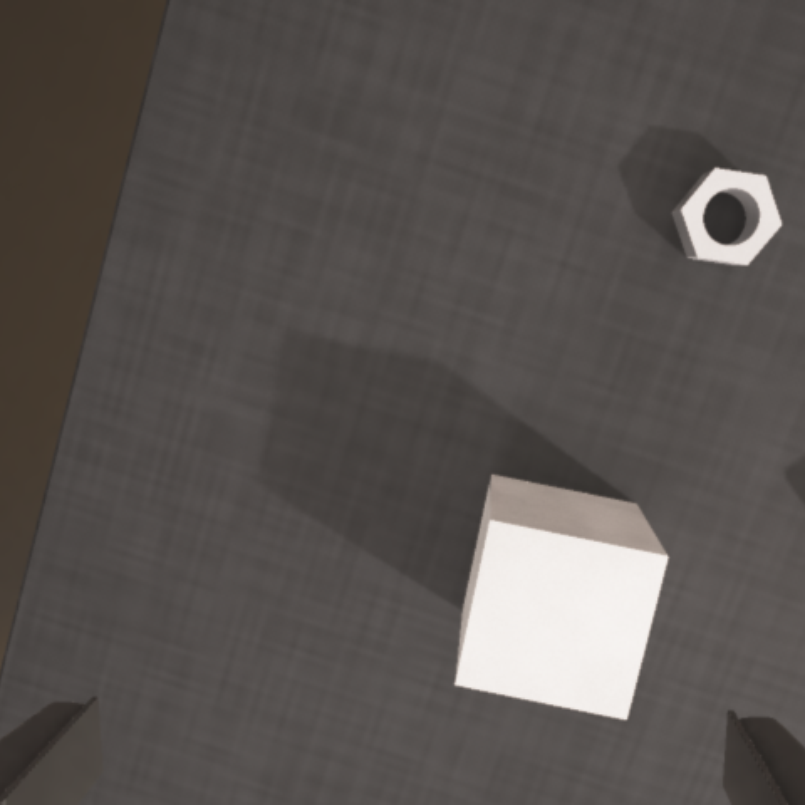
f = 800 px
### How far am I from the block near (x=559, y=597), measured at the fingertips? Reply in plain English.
Straight-line range from the fingertips to the block near (x=559, y=597): 4.0 inches.

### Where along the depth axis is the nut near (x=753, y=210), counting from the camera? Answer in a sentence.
The range from the camera to the nut near (x=753, y=210) is 9.4 inches.

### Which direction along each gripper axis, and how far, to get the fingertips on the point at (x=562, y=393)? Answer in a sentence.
For the jaws to reach the point at (x=562, y=393), they need to travel 1.4 inches right, 1.3 inches up and 5.6 inches forward.

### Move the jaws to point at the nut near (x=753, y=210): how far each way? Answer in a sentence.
Centering the claw on the nut near (x=753, y=210) means moving it 3.6 inches right and 3.5 inches up.

